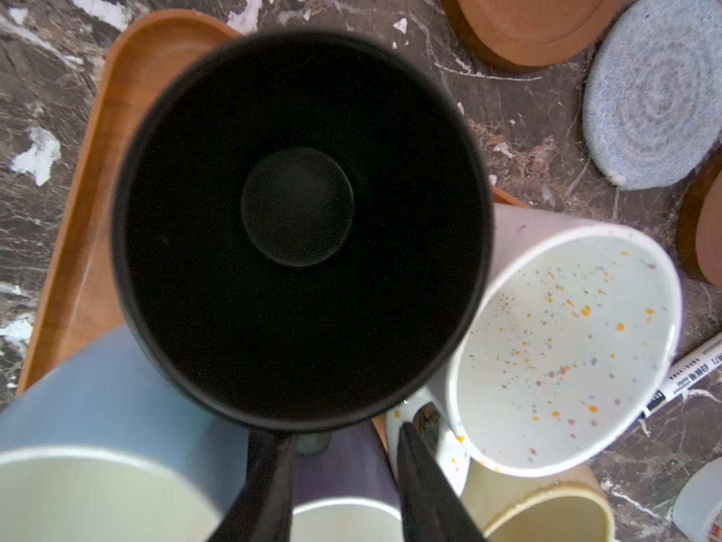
The breadth of the black cup at <301, 209> is about 0.085 m.
The speckled white cup at <554, 371> is at a depth of 0.145 m.
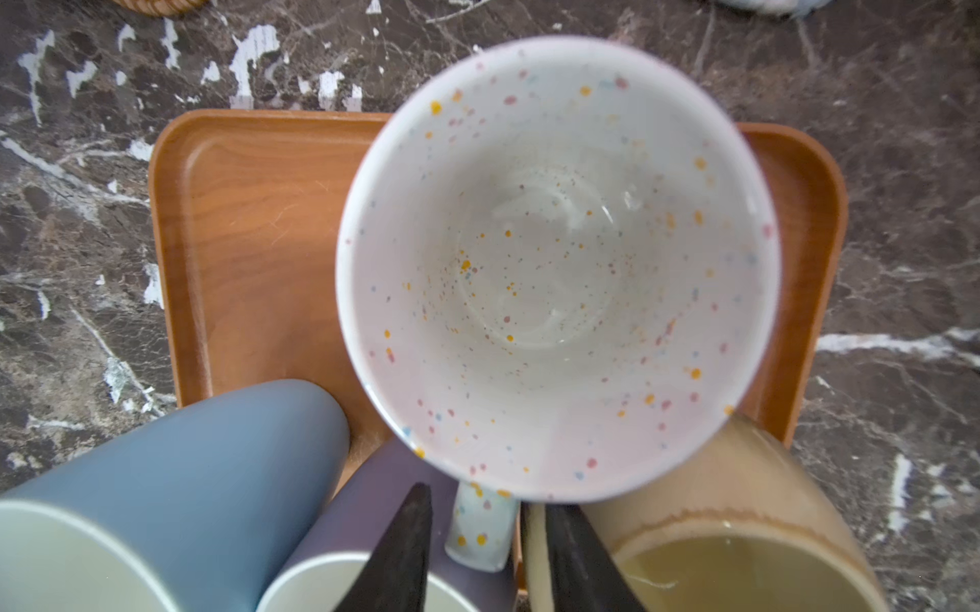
The breadth of the speckled mug at <559, 240> is about 0.088 m.
The speckled mug at <559, 240> is at a depth of 0.149 m.
